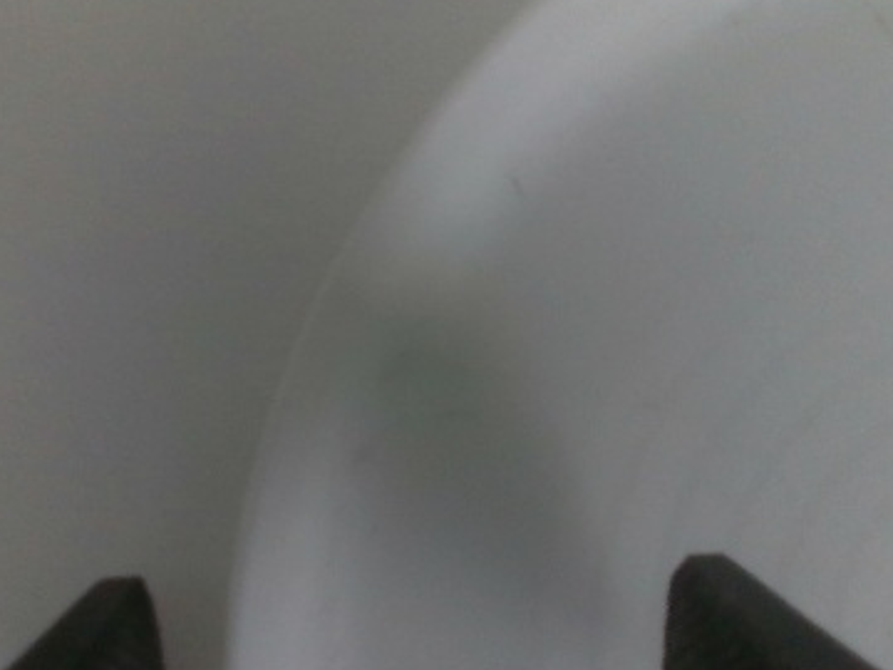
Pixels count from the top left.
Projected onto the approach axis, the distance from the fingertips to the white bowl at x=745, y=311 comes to 2.7 cm.
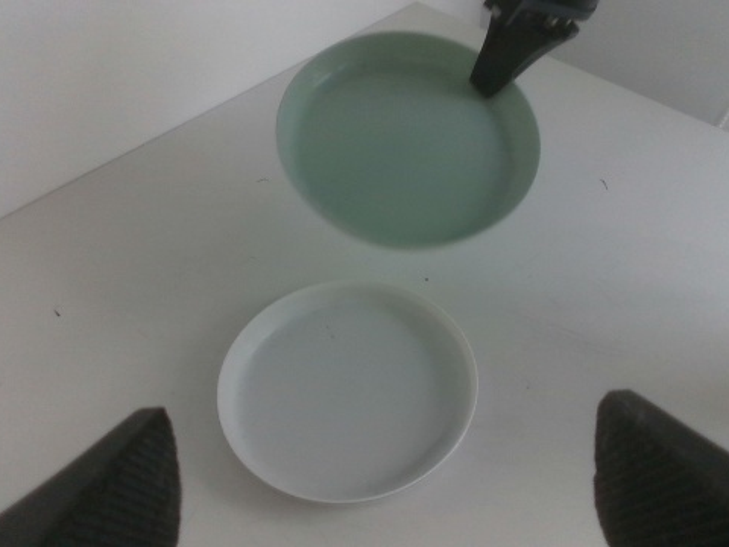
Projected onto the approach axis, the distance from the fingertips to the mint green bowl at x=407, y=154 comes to 36.9 cm.
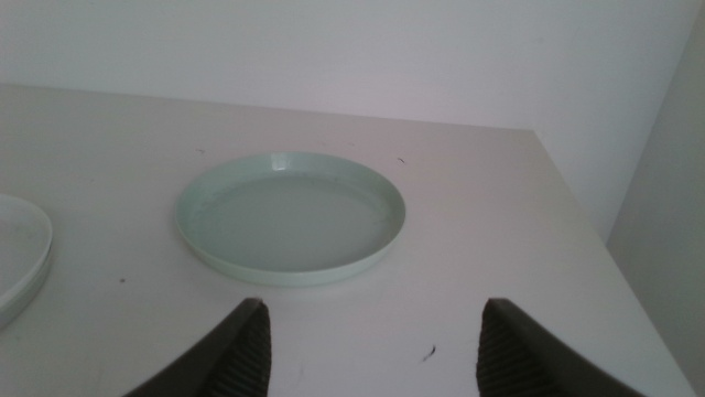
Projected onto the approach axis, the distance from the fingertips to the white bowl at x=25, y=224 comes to 25.1 cm.
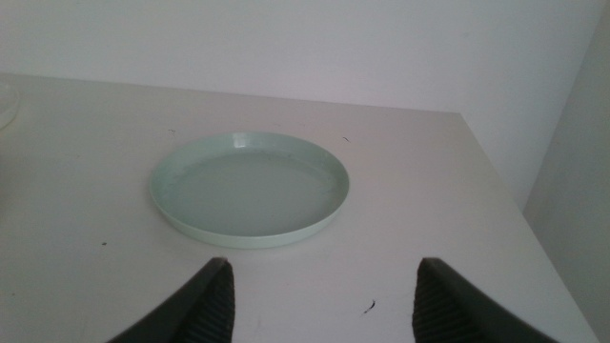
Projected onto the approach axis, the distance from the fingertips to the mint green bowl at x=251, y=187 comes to 28.9 cm.
